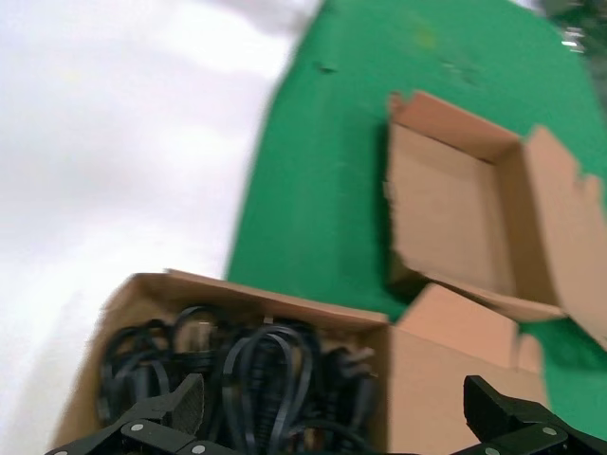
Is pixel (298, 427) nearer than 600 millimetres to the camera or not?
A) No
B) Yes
B)

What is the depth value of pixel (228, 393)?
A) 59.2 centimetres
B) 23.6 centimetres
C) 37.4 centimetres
B)

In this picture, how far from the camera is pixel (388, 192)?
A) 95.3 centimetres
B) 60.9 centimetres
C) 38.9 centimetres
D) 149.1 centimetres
C)

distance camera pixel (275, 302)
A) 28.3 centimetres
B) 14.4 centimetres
A)

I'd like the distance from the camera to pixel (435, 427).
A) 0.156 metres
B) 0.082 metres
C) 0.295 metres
C)

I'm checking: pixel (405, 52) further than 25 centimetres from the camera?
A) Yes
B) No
A)

